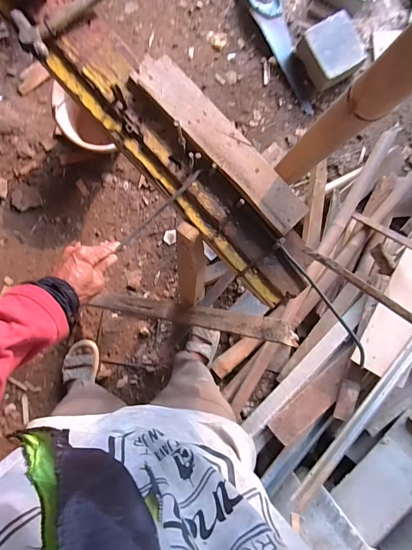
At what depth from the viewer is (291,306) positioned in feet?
4.19

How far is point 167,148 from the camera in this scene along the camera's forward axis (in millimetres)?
538

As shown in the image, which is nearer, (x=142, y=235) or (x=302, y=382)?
(x=302, y=382)

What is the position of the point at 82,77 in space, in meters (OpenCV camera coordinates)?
(-0.191, -0.305, 0.536)

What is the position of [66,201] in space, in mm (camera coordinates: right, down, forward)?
(-542, -286, 1350)

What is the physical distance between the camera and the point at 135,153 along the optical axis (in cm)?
54.1

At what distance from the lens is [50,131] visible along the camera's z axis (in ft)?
4.36

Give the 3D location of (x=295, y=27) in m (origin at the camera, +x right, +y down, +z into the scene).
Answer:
(0.377, -1.047, 1.471)

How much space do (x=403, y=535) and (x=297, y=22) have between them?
2.01 m

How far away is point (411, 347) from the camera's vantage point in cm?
112.9

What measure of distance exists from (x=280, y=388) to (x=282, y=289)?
0.83m

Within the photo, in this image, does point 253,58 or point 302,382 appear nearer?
point 302,382

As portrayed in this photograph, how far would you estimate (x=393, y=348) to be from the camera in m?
1.14

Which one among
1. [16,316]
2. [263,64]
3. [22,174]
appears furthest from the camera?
[263,64]

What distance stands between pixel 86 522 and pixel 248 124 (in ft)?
4.99

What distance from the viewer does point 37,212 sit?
132.6cm

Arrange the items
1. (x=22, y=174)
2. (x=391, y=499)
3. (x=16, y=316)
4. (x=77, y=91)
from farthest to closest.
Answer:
(x=22, y=174) → (x=391, y=499) → (x=77, y=91) → (x=16, y=316)

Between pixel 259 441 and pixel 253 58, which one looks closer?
pixel 259 441

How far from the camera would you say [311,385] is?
123.4 cm

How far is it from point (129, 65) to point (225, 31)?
116.7cm

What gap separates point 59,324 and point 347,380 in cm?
106.5

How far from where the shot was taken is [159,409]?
52.5 cm

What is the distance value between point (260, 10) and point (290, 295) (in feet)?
4.73
